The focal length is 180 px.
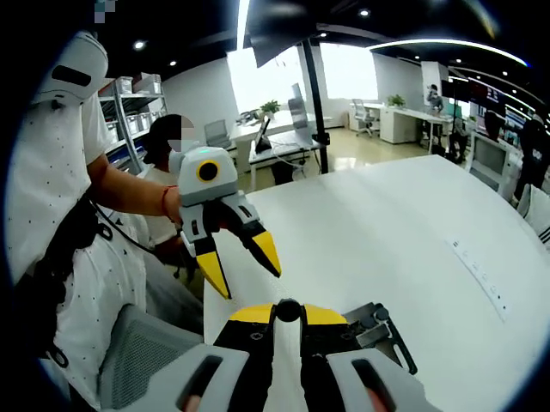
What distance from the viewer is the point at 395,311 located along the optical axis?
0.242m

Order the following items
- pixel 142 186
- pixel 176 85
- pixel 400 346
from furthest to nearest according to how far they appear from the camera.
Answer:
pixel 176 85 → pixel 142 186 → pixel 400 346

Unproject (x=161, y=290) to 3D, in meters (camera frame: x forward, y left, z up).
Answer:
(0.302, 0.258, -0.160)

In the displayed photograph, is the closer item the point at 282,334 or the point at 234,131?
the point at 282,334

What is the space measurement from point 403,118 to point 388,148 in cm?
96.6

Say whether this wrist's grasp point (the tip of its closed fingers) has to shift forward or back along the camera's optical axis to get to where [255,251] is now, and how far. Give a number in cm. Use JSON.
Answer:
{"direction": "forward", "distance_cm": 6.3}

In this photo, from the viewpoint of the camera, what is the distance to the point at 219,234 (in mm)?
488

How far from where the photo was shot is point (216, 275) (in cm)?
15.2

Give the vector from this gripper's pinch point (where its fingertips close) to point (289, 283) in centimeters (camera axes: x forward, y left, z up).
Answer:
(21.1, -0.9, -7.1)

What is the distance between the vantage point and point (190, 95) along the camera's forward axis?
11.021 feet

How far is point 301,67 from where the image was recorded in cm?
337.6

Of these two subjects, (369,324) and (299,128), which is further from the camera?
(299,128)

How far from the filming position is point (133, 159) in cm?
129.5

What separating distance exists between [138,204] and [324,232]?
1.345 ft

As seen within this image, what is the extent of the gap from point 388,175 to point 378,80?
540.0cm

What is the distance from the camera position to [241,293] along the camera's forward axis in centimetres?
33.1

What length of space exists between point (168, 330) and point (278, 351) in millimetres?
189

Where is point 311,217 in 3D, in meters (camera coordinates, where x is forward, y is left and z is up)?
(0.488, -0.078, -0.005)

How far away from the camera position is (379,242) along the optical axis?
0.376m

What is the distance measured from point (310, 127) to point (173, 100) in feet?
15.434

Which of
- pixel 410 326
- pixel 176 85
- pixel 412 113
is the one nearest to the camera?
pixel 410 326

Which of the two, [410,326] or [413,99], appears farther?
[413,99]

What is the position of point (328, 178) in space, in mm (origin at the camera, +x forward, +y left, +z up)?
(656, -172, 141)

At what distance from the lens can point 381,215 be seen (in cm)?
44.5

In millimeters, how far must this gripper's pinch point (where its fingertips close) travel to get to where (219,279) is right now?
66

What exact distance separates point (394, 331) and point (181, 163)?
39.1cm

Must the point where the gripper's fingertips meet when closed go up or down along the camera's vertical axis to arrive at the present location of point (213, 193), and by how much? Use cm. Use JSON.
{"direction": "up", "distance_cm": 9.0}
